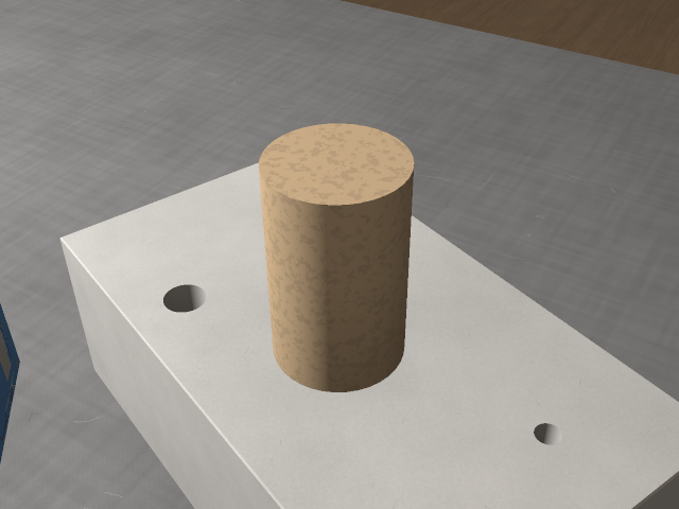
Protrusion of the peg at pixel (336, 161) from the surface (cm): 6
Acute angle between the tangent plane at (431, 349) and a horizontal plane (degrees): 0
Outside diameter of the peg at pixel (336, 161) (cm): 4
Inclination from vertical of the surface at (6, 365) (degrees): 0
